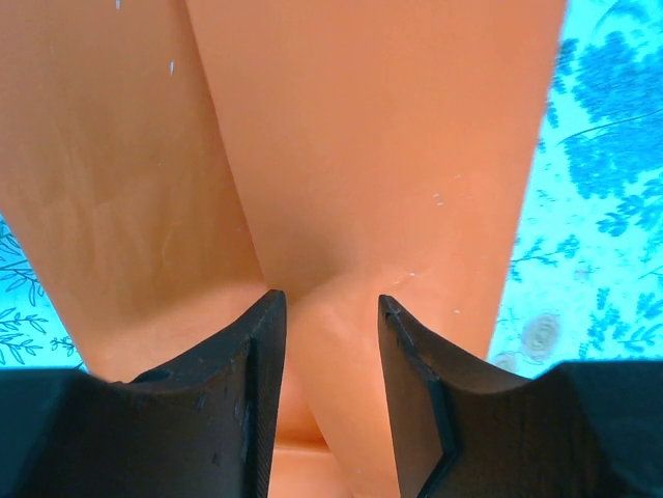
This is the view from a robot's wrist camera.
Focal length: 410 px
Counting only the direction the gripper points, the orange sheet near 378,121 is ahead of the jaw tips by 9.0 centimetres.
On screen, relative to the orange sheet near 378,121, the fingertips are lower.
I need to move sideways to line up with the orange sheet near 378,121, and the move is 2.2 centimetres right.
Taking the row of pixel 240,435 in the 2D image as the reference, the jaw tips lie above it.
